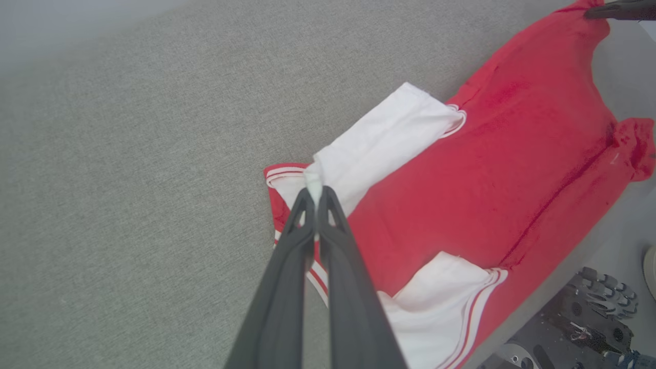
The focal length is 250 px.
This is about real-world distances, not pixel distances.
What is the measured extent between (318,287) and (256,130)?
6.14 inches

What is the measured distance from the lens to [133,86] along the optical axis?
0.845 feet

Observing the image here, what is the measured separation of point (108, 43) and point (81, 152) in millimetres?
144

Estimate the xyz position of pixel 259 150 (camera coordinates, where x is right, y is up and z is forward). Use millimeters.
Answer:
(-67, 23, 242)

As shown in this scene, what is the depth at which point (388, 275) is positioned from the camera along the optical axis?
0.723 ft

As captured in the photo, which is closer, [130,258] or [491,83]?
[130,258]

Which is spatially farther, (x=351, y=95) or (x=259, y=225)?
(x=351, y=95)

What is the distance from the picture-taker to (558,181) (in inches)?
10.60

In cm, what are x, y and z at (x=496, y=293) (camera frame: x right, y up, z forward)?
(15.4, -10.9, 22.6)

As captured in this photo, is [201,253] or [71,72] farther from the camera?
[71,72]

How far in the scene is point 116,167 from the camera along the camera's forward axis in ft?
0.743

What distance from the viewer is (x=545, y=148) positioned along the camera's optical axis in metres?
0.277

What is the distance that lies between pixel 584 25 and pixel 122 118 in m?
0.525

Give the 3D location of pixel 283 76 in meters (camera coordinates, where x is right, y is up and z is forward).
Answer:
(-0.049, 0.106, 0.271)

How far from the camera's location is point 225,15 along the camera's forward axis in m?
0.302

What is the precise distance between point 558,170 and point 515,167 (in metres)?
0.056

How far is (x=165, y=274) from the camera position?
0.203 meters

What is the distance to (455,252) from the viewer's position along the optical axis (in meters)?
0.233

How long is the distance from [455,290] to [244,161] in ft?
0.723

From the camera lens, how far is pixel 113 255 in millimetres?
203

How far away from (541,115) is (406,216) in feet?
0.696
